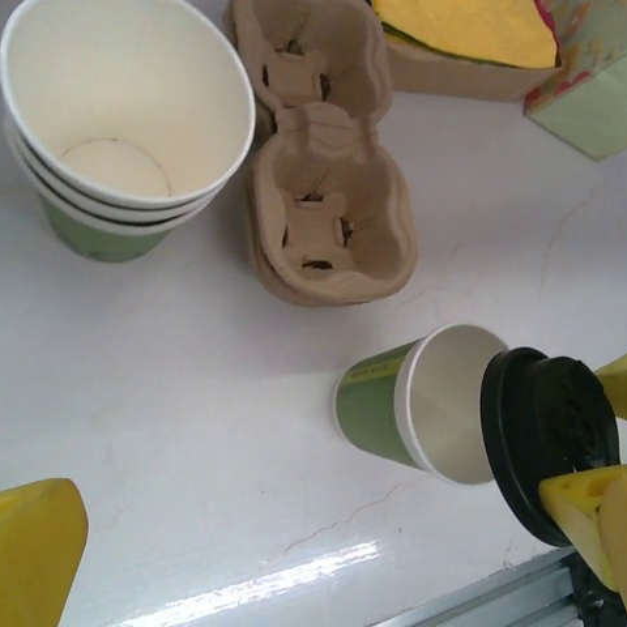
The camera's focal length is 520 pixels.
Please report the left/right offset of the brown moulded-pulp cup carrier located at (329, 221) from the gripper. Use a full sentence.
The arm's lateral step to align the jaws with the brown moulded-pulp cup carrier located at (329, 221) is 0.6 cm to the left.

Question for the scene: gripper goes 20 cm ahead in its facing direction — is the brown moulded-pulp cup carrier located at (329, 221) still beyond it? Write 1 for yes and 0 for no.
1

